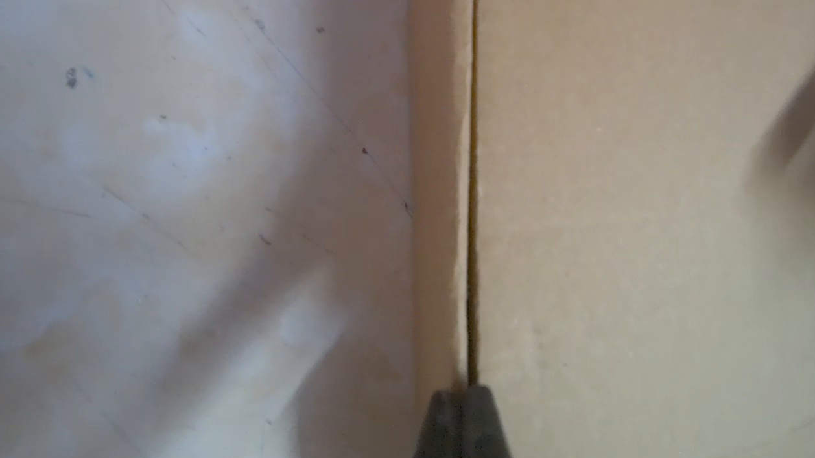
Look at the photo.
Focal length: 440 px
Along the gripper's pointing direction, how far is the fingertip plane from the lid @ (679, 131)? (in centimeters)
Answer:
3.7 centimeters
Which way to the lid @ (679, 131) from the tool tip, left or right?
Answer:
right
